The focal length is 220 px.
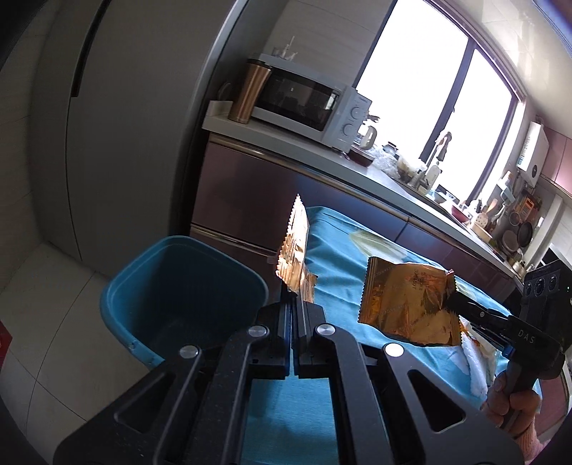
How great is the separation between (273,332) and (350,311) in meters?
0.209

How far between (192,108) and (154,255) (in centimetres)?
37.8

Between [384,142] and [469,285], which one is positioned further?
[384,142]

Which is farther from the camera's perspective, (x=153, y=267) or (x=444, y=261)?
(x=444, y=261)

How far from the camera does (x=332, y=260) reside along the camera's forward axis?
0.330m

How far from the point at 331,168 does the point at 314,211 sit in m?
0.202

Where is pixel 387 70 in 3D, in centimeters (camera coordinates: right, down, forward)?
(58.1, -94.7, 94.4)

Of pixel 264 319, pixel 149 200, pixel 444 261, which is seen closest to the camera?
pixel 264 319

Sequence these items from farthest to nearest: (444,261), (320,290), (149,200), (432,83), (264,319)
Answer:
(432,83), (444,261), (149,200), (320,290), (264,319)

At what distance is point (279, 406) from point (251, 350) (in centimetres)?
12.0

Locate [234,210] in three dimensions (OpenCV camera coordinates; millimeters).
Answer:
(-172, -65, 684)

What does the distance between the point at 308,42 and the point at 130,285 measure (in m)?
1.205

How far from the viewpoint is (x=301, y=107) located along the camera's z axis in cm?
68.8

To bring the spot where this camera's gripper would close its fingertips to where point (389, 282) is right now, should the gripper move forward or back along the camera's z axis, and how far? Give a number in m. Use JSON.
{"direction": "forward", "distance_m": 0.048}

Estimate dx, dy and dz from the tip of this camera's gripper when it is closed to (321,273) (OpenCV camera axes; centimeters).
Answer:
(4.4, 2.2, 16.4)

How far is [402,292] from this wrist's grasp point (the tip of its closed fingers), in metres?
0.111

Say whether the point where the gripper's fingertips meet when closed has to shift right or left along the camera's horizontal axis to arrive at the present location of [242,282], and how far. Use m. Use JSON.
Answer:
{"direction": "left", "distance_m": 0.069}

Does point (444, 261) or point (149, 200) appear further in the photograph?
point (444, 261)

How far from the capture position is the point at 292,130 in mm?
720

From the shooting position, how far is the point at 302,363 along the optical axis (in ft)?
0.210

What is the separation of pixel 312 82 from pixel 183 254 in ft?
2.222

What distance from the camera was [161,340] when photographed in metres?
0.327

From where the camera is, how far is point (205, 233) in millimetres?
723

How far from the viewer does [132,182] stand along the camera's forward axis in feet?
1.705

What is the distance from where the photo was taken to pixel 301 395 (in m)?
0.150

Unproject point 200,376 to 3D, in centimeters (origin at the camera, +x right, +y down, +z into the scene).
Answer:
(-3.0, 5.0, 5.9)

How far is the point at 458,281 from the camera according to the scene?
0.467 m
